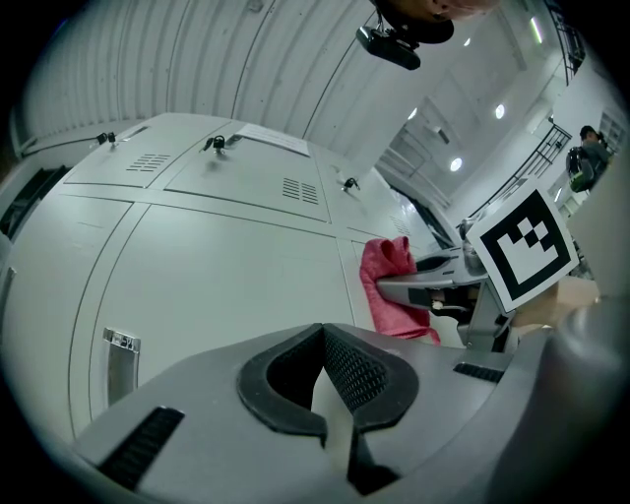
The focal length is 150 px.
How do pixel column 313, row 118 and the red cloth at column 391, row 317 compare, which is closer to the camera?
The red cloth at column 391, row 317.
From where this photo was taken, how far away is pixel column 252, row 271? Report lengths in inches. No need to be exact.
6 in.
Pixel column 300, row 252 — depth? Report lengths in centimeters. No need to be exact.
18 cm.
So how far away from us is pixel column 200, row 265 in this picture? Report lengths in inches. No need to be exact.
5 in.
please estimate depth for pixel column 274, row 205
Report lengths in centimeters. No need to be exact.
21 cm.
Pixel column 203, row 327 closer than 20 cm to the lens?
Yep.
